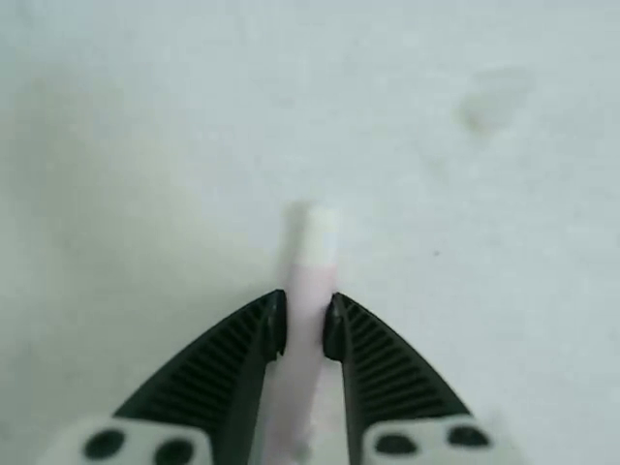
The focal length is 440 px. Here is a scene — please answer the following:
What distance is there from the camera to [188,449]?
0.074 metres

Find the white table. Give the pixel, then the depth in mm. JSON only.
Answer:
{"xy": [146, 116], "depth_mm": 130}

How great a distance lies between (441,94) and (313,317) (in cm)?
7.7

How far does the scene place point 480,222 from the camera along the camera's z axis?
13.5cm

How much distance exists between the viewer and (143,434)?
76mm

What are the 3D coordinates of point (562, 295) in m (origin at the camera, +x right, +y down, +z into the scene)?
(0.076, 0.020, 0.137)

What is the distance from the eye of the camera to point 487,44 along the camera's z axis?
12.7 cm

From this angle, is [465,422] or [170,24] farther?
[170,24]

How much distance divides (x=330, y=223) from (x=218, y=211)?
0.035 meters

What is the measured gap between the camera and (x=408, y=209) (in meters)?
0.137

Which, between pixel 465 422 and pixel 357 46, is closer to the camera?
pixel 465 422

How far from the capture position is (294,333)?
0.439 feet

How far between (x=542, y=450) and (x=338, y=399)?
0.229ft

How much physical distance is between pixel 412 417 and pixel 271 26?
109 mm

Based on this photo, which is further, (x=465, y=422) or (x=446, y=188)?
(x=446, y=188)

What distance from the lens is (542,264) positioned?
0.136 m

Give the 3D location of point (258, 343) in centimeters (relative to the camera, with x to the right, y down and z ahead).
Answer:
(-1.5, 2.8, 11.0)

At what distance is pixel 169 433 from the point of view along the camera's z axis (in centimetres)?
7.6
